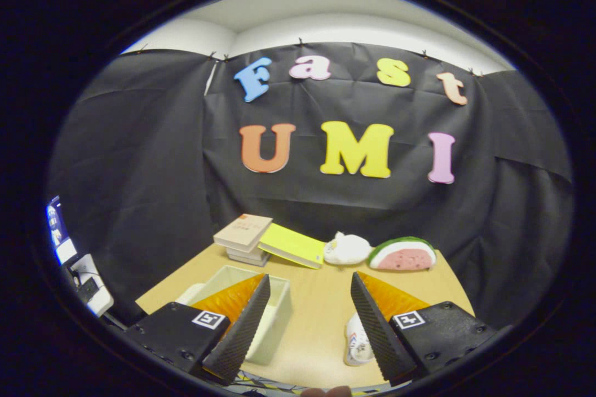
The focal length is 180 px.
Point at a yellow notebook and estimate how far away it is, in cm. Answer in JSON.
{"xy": [292, 246], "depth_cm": 65.9}
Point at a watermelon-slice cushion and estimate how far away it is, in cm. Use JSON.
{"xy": [402, 255], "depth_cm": 58.9}
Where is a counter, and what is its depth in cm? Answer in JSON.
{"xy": [318, 309], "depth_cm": 44.2}
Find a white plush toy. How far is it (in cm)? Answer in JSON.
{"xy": [347, 249], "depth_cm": 65.3}
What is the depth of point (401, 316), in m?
0.065
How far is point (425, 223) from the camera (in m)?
0.818
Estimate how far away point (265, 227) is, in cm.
71.8
